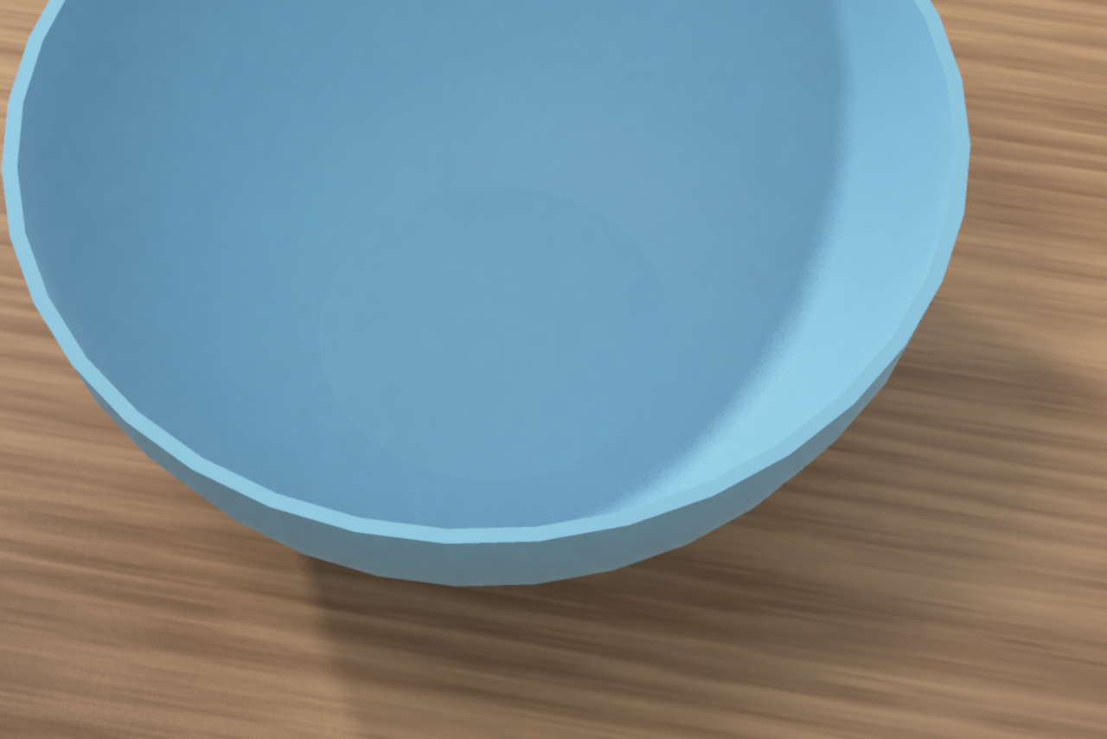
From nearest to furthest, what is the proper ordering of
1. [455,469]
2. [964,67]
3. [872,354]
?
[872,354]
[455,469]
[964,67]

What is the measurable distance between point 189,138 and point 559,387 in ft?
0.316

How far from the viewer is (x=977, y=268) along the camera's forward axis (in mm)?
643

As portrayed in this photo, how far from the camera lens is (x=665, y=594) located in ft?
1.967

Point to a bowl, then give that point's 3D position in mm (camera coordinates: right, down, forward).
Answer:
(485, 256), at (-15, -25, 641)

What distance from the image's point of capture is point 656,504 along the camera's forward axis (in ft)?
1.715

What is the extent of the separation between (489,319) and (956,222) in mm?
120

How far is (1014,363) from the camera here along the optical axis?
63.0cm

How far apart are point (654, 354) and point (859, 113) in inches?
2.67

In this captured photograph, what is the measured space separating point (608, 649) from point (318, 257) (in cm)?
11.3

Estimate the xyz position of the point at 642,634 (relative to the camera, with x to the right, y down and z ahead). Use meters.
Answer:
(0.018, 0.054, 0.594)

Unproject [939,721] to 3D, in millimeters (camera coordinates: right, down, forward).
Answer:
(77, 71, 583)

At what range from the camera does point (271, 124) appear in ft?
2.103

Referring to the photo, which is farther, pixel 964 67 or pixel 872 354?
pixel 964 67

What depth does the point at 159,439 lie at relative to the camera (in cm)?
53.1

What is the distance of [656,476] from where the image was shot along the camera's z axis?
0.605 m

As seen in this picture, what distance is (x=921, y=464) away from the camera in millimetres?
616

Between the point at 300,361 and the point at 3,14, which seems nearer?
the point at 300,361
